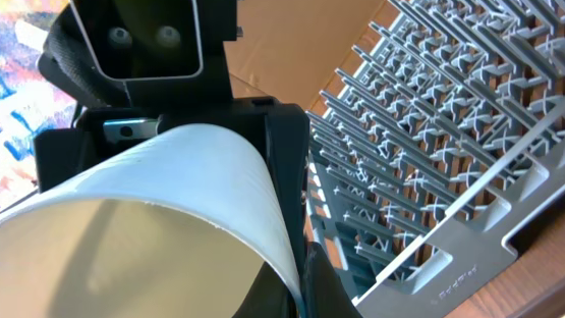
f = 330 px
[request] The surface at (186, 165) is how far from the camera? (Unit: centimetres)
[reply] ~8.4 cm
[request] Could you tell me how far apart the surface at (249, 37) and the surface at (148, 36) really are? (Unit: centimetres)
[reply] ~68.1 cm
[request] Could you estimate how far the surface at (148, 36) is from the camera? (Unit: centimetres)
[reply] ~12.8 cm
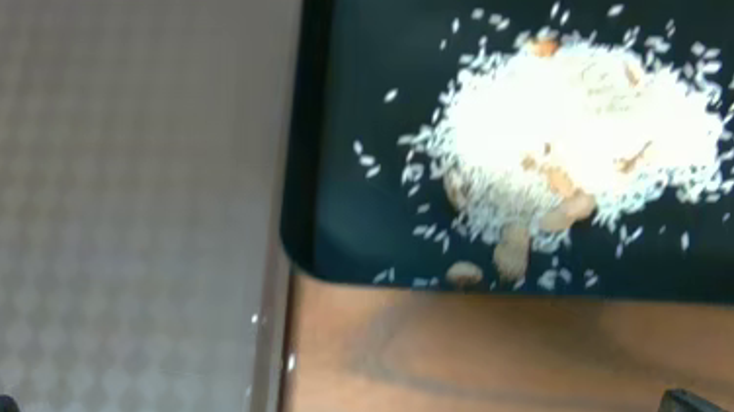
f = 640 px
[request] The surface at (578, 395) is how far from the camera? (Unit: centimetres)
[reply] ~28.0 cm
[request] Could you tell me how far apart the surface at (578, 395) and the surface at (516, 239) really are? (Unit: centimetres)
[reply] ~7.3 cm
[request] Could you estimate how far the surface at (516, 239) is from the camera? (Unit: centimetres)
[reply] ~29.8 cm
